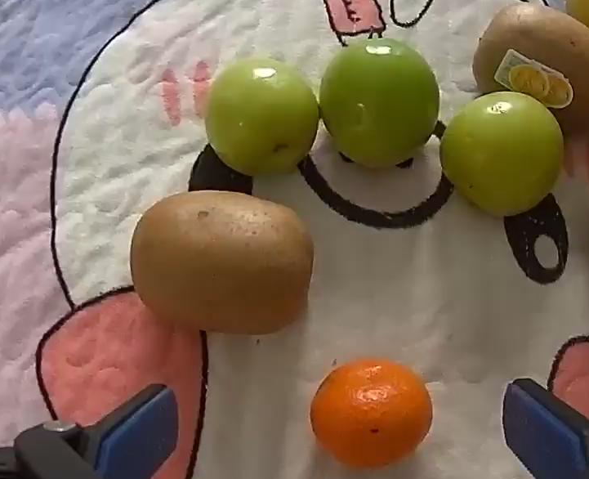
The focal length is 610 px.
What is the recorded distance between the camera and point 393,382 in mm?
199

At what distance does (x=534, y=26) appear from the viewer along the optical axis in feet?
0.749

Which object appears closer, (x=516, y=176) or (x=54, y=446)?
(x=54, y=446)

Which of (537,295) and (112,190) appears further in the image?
(112,190)

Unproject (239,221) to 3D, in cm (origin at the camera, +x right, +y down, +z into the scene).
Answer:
(-1.8, -0.6, 20.5)

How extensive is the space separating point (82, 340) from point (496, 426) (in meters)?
0.166

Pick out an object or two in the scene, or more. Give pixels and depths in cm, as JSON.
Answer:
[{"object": "small orange", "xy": [372, 413], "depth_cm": 19.2}]

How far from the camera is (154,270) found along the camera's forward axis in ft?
0.672

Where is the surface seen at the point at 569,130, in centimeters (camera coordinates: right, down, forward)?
(11.9, -4.8, 24.4)

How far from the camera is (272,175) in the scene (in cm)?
24.9

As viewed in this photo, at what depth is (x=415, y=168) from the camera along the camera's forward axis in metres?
0.255

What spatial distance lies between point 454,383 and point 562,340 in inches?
1.91

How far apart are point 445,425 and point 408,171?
0.106m

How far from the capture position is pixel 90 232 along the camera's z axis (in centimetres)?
25.0

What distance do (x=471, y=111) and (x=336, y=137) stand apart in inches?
2.15

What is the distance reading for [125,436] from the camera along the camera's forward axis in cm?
11.3

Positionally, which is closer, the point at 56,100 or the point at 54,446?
the point at 54,446

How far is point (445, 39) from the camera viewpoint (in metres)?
0.280
